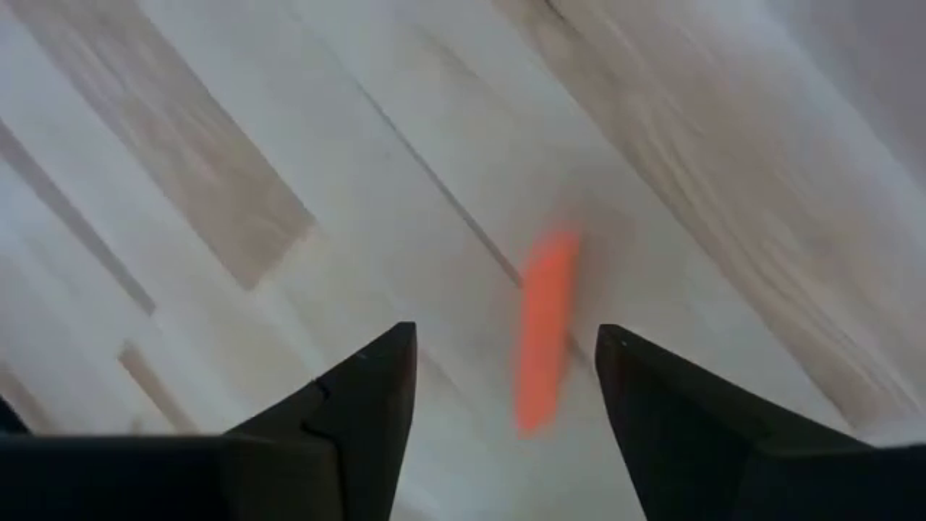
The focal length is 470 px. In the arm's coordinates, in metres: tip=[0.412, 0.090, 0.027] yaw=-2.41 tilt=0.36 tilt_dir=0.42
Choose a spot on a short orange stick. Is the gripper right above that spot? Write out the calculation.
Short orange stick: pixel (546, 348)
Where the gripper would land: (538, 294)
Error right in the picture ≈ 0.003 m
Error up in the picture ≈ -0.018 m
Picture right, in the arm's axes = (cos(yaw), sin(yaw)) = (cos(-2.41), sin(-2.41)) = (-0.744, -0.668)
Picture up, in the arm's axes = (-sin(yaw), cos(yaw)) = (0.668, -0.744)
Move = error right × picture right + error up × picture up = 0.003 × (-0.744, -0.668) + (-0.018) × (0.668, -0.744) = (-0.014, 0.011) m
Goal = tip + move = (0.412, 0.090) + (-0.014, 0.011) = (0.398, 0.101) m
Distance to move = √((-0.014)² + 0.011²) = 0.018 m
Lined up (within 0.02 m)? 0.018 < 0.02, so yes
